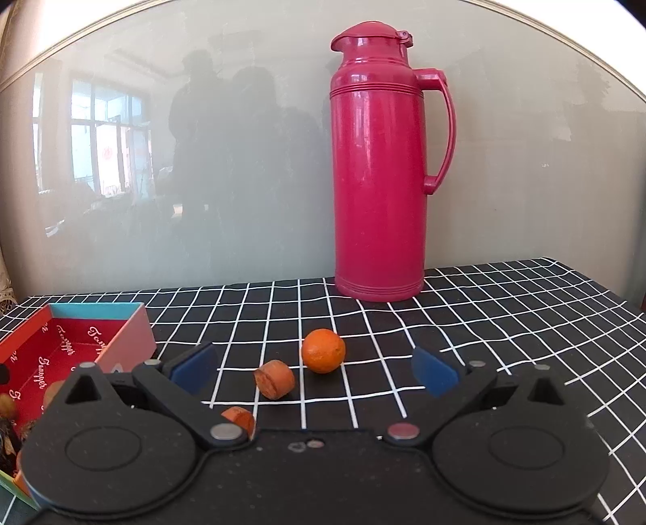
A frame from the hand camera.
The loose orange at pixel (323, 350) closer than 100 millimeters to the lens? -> nope
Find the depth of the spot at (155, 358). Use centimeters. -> 28.1 centimeters
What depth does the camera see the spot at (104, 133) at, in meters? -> 0.391 meters
